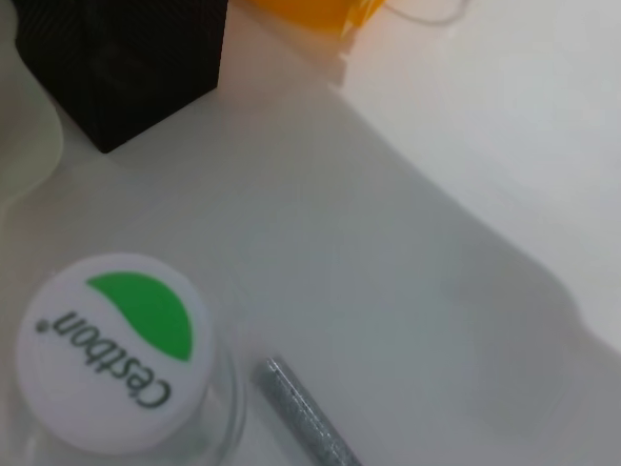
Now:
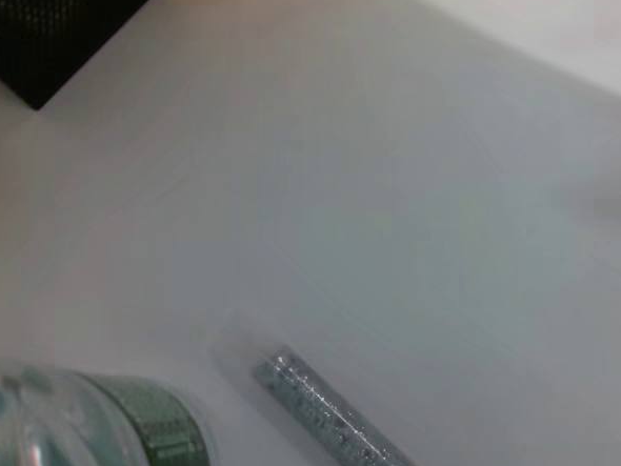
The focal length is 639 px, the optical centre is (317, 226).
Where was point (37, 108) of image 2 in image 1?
[105, 152]
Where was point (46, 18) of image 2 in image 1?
[146, 94]
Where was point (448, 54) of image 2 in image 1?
[405, 184]
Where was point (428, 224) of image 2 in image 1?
[378, 295]
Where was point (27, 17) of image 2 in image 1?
[138, 91]
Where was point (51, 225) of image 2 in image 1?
[104, 241]
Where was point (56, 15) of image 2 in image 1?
[152, 94]
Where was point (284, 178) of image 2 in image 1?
[284, 243]
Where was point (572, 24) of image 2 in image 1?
[484, 184]
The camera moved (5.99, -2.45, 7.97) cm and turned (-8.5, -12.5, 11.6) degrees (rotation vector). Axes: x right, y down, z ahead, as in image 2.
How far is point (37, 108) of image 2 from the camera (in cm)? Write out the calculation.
In image 1: (105, 152)
Lens distortion: small
With the camera's turn undone = (105, 152) rotated by (8.5, 12.5, -11.6) degrees = (228, 90)
Parallax in x = 228 - 37 = 191 px
Pixels from centre = 228 - 317 = -89 px
Depth = (focal length × move right - pixels from centre × move ahead) / parallax = (639 × 5.99 - (-89) × 7.97) / 191 = (3827.61 - (-709.33)) / 191 = 4536.94 / 191 = 23.8 cm
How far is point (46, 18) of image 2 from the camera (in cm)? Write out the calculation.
In image 1: (146, 94)
Lens distortion: small
With the camera's turn undone = (146, 94) rotated by (8.5, 12.5, -11.6) degrees = (253, 23)
Parallax in x = 253 - 46 = 207 px
Pixels from centre = 253 - 317 = -64 px
Depth = (focal length × move right - pixels from centre × move ahead) / parallax = (639 × 5.99 - (-64) × 7.97) / 207 = (3827.61 - (-510.08)) / 207 = 4337.69 / 207 = 21.0 cm
